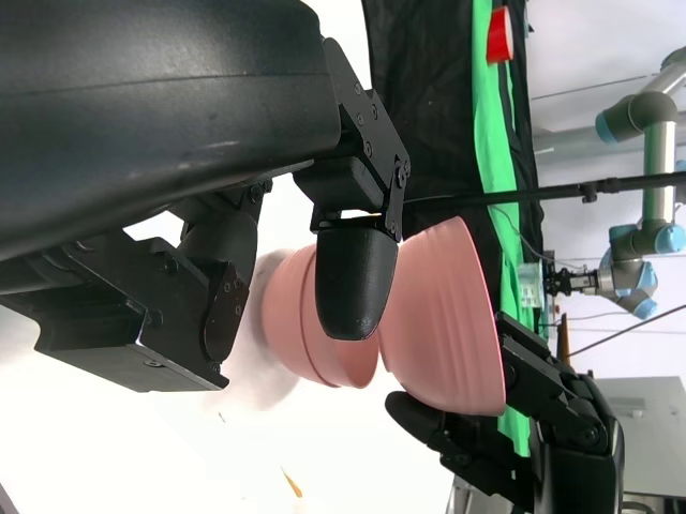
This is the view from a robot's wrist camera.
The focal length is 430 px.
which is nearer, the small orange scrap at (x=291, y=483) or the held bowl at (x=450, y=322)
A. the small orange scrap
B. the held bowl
B.
